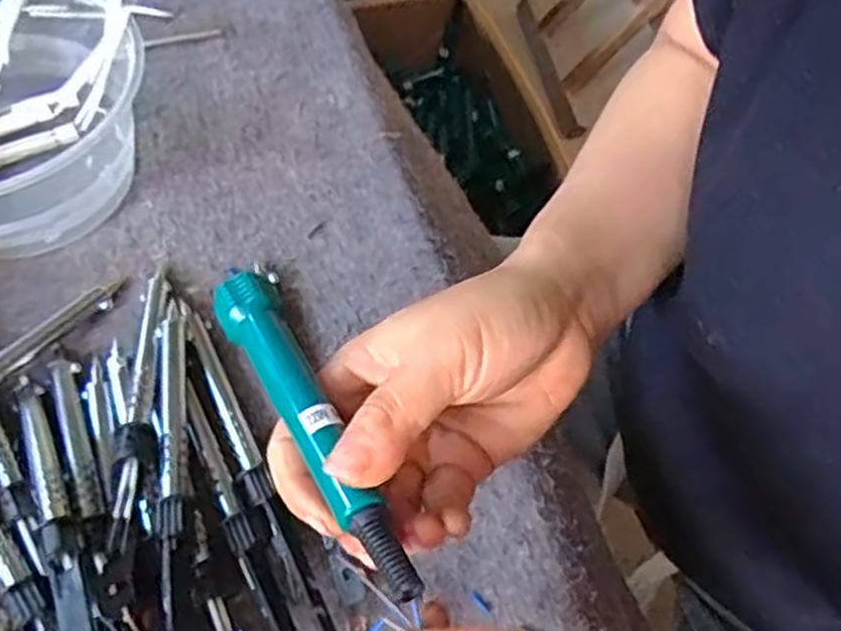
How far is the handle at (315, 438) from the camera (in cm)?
26.2
